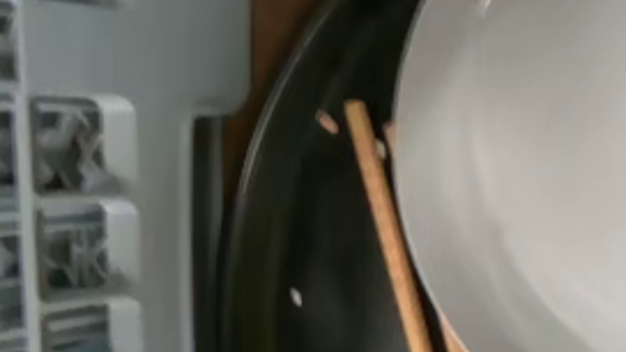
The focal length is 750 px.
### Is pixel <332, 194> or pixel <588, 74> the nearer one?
Pixel <588, 74>.

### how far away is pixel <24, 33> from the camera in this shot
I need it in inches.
Around 10.7 in.

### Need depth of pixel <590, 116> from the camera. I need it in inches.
Around 9.1 in.

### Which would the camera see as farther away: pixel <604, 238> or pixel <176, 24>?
Pixel <176, 24>.

